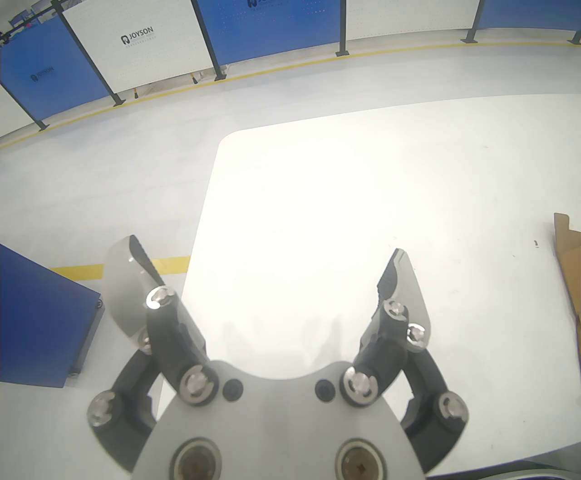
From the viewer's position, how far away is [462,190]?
0.327 metres

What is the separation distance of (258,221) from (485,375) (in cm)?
32.8

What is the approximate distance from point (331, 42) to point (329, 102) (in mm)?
1129

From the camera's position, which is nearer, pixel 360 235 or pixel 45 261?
pixel 360 235

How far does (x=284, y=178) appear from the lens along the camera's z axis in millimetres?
406

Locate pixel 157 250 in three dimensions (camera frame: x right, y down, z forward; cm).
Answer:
(-74.0, 6.2, 127.6)

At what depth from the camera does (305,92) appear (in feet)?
6.795

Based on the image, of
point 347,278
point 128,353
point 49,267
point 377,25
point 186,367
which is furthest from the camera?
point 377,25

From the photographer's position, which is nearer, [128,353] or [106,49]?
[128,353]

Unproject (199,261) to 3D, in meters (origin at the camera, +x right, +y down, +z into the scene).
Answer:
(-0.126, 0.032, 0.329)

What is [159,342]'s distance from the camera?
0.073 metres

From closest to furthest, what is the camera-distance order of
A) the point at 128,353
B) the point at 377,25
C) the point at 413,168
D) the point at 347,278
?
1. the point at 347,278
2. the point at 413,168
3. the point at 128,353
4. the point at 377,25

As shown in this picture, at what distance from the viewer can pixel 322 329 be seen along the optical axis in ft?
0.808

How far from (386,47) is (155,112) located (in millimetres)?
2770

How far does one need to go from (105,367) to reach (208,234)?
1142mm

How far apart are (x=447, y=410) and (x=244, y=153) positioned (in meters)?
0.493

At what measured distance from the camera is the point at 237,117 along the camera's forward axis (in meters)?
2.005

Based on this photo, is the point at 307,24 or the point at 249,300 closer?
the point at 249,300

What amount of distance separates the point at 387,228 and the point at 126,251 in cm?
30.9

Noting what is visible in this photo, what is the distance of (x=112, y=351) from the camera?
102.1 centimetres

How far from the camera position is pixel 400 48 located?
2.349 m

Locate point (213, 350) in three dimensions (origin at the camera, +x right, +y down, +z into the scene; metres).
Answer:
(-0.081, 0.130, 0.253)

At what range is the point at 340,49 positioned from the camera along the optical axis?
2.405 m
